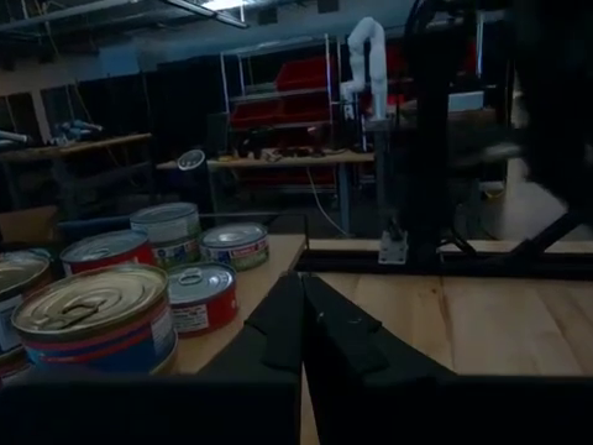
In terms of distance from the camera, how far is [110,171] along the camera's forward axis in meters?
3.739

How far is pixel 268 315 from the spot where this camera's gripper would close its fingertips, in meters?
0.033

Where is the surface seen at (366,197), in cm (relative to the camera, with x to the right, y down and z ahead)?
(56.2, -20.7, 331.2)

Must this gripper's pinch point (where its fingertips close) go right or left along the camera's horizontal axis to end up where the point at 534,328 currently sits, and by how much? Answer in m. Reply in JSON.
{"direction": "right", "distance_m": 0.313}

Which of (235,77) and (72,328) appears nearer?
(72,328)

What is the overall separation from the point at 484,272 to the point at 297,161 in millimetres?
2281

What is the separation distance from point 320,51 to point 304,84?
2.030 ft

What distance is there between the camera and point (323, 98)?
3773 millimetres

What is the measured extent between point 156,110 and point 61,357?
176.00 inches

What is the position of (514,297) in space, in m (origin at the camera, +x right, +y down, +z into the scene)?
(0.333, 0.115, 0.631)

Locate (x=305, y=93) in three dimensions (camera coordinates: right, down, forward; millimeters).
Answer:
(81, -1216, 3791)

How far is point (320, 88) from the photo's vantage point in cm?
379.2

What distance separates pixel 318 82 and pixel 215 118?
3.382 ft

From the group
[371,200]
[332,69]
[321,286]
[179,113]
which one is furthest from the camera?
[179,113]

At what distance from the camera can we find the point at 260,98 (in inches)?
150.53

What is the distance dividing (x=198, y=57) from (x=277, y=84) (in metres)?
1.070

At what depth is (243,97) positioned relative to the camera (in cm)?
386.2

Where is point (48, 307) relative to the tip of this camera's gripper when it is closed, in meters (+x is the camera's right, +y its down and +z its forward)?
(-0.139, 0.026, 0.100)

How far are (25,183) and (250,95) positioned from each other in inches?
89.07

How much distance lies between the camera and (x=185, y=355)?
301mm

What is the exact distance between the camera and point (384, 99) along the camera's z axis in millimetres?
2578

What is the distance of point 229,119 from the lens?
384.1 cm

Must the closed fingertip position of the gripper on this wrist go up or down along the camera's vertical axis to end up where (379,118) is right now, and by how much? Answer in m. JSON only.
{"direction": "up", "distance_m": 0.681}

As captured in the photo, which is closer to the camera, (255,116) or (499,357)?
(499,357)

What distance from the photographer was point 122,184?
3.603 metres

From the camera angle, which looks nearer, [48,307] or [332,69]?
[48,307]

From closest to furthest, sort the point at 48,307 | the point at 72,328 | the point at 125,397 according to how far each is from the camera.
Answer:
1. the point at 125,397
2. the point at 72,328
3. the point at 48,307
